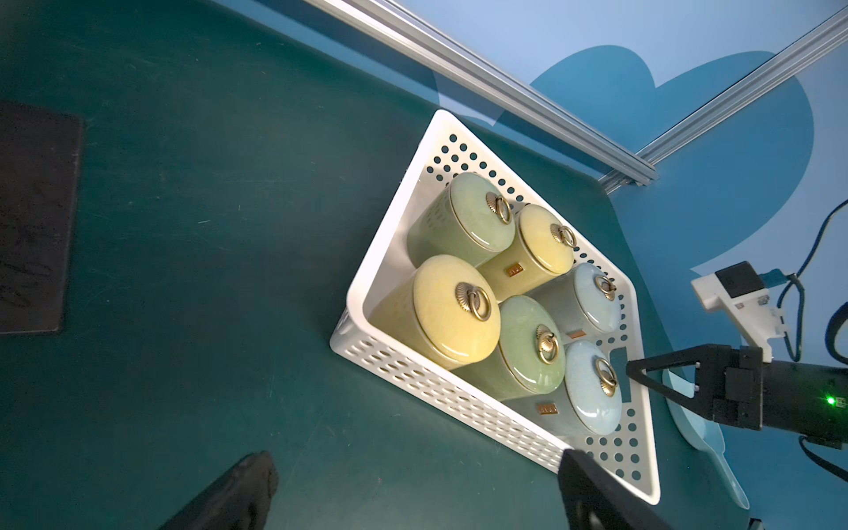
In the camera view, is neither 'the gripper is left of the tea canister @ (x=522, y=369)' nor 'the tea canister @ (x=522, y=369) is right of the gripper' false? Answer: Yes.
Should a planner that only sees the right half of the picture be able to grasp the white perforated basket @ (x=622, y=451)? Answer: Yes.
